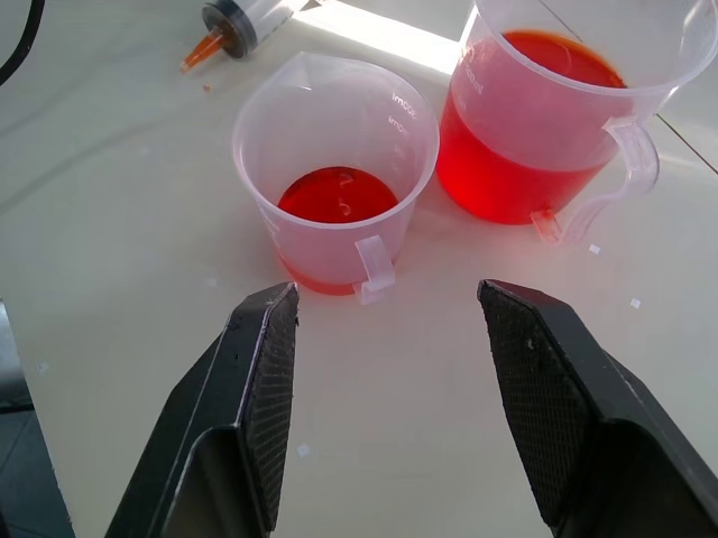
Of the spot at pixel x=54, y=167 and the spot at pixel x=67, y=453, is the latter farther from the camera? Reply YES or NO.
NO
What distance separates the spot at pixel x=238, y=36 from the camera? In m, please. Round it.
0.27 m
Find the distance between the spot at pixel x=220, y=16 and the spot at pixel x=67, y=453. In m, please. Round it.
0.25 m
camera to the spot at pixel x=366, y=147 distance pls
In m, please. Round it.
0.22 m
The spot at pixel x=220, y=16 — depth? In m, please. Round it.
0.26 m
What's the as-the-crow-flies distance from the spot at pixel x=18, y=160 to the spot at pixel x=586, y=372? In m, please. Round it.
0.31 m
